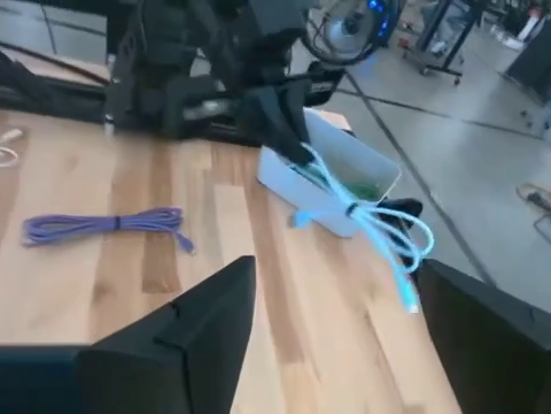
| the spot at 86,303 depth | 0.37 m |
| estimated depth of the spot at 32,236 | 0.39 m |
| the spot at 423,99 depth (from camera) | 3.91 m |
